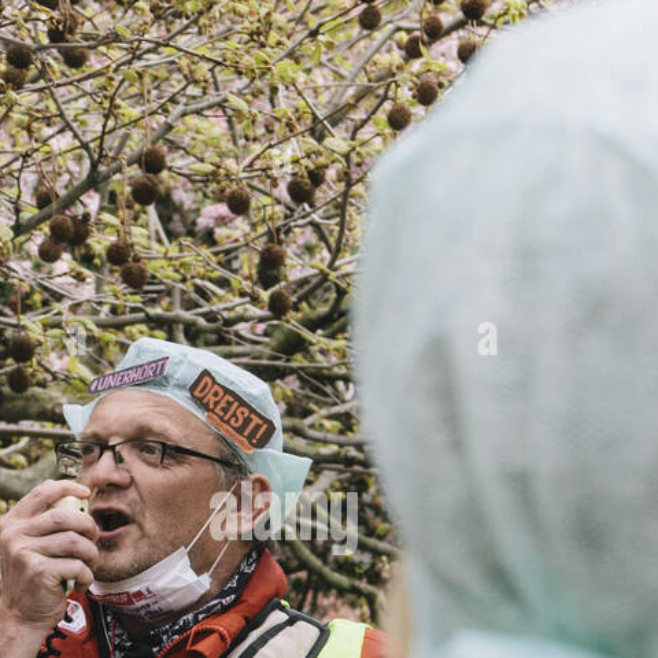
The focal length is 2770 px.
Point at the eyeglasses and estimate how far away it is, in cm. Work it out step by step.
Pixel: (136, 444)
Endpoints: (56, 454), (240, 466)
Apparent span = √((240 - 56)² + (466 - 454)²) = 184 px
True span ≈ 15.4 cm
Distance from the camera = focal length · true span / apparent span = 2770 · 15.4 / 184 = 231.8 cm
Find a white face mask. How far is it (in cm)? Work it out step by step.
Pixel: (163, 583)
Endpoints: (113, 609), (232, 542)
Apparent span = √((232 - 113)² + (609 - 542)²) = 137 px
True span ≈ 10.8 cm
Distance from the camera = focal length · true span / apparent span = 2770 · 10.8 / 137 = 218.4 cm
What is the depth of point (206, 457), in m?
2.298
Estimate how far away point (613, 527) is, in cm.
111.1
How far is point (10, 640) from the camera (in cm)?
208.4
